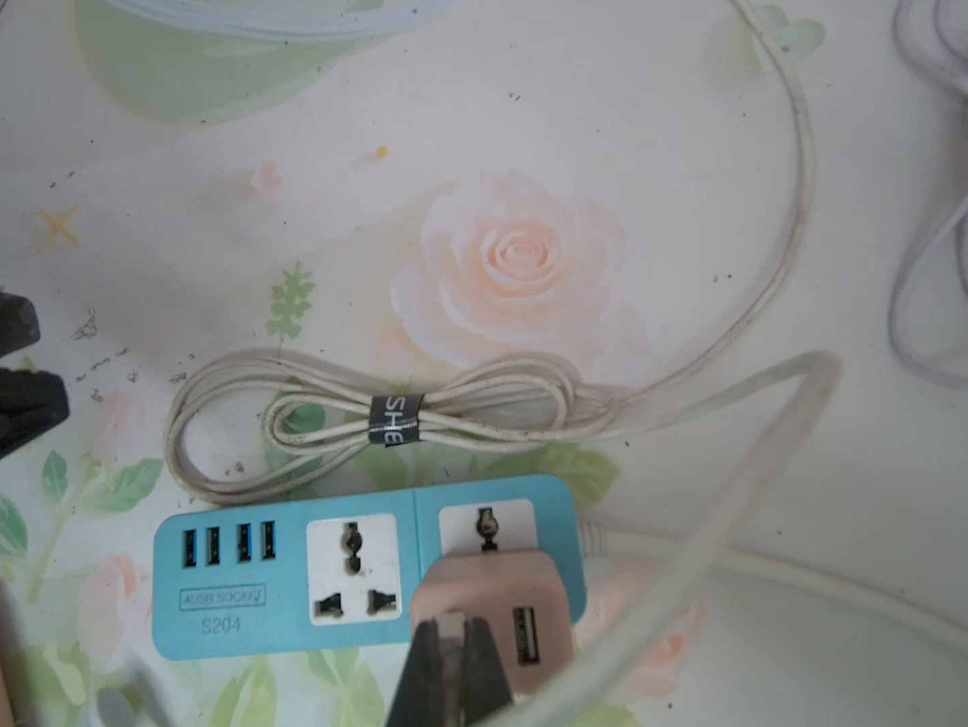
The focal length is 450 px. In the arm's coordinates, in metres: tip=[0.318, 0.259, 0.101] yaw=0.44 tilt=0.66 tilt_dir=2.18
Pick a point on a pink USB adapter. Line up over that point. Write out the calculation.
Pink USB adapter: at (488, 589)
Going straight down, the gripper lands at: (463, 612)
Offset right in the image ≈ 0.007 m
Offset up in the image ≈ 0.006 m
Image right, in the arm's axes = (cos(yaw), sin(yaw)) = (cos(0.44), sin(0.44)) = (0.905, 0.426)
Image up, in the arm's axes = (-sin(yaw), cos(yaw)) = (-0.426, 0.905)
Move = offset right × image right + offset up × image up = 0.007 × (0.905, 0.426) + 0.006 × (-0.426, 0.905) = (0.004, 0.008) m
New position = tip + move = (0.318, 0.259) + (0.004, 0.008) = (0.322, 0.267) m
Distance to move = √(0.004² + 0.008²) = 0.009 m
Lined up to begin with (within 0.02 m)? 0.009 < 0.02, so yes
